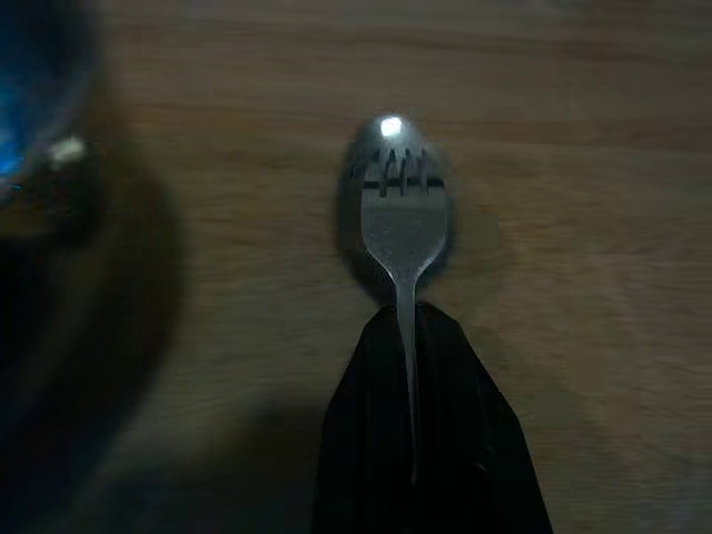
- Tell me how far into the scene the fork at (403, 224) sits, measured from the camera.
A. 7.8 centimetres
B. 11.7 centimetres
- B.
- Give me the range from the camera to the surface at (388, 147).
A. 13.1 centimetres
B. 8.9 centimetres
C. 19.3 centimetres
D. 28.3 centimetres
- A.
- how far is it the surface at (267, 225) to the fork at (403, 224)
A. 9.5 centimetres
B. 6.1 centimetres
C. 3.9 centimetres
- C.
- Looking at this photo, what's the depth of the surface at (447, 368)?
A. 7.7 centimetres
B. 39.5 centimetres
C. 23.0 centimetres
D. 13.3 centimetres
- A.
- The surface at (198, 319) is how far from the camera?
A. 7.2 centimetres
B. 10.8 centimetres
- B.
